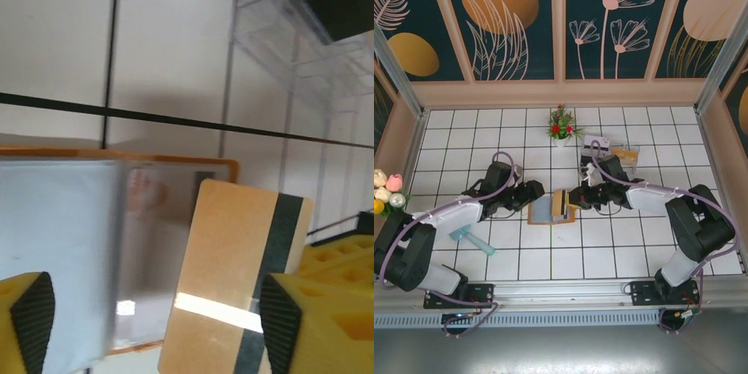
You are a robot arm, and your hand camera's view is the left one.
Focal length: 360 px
jaw tips to the tan card near (234, 284) forward along the approach axis ... 44 mm
jaw tips to the pale card near (47, 240) forward along the approach axis ... 41 mm
lateral gap from the fingertips to the pale card near (47, 240) ... 43 mm left
